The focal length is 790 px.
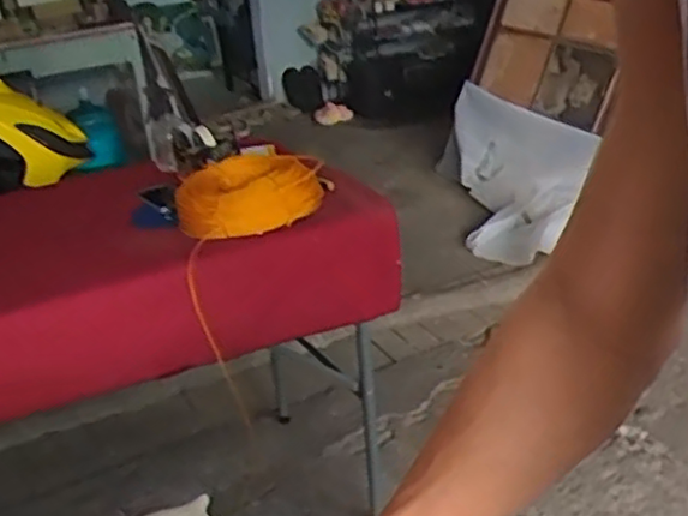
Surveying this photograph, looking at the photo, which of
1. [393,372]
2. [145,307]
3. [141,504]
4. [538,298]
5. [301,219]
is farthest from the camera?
[393,372]

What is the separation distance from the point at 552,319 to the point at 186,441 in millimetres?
1794

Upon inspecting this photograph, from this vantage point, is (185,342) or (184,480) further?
(184,480)

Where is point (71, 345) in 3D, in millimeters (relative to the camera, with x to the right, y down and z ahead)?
(-389, 124, 1131)

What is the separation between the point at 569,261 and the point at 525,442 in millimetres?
102

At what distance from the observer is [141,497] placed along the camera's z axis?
1.837 m

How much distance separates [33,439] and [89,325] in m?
1.205

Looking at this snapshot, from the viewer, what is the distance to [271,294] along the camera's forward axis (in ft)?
4.217

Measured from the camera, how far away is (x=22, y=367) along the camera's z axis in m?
1.110

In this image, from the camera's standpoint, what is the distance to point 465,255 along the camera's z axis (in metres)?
2.871

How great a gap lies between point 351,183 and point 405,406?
41.65 inches

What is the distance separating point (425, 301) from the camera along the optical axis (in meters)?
2.644

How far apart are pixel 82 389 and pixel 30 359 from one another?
0.107 meters

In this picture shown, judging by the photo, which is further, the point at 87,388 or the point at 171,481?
the point at 171,481

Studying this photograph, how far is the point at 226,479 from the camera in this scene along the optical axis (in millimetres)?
1933

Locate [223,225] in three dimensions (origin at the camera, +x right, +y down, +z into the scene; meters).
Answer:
(-0.190, -0.052, 1.254)

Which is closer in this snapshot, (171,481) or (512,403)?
(512,403)

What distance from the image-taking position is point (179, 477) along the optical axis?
1.914 meters

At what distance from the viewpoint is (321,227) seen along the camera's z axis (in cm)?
138.5

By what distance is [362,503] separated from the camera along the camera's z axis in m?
1.805

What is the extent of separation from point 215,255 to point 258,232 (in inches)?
4.13

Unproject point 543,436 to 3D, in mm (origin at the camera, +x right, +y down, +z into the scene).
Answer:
(102, 91, 407)

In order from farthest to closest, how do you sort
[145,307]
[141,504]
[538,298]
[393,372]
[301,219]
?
[393,372]
[141,504]
[301,219]
[145,307]
[538,298]
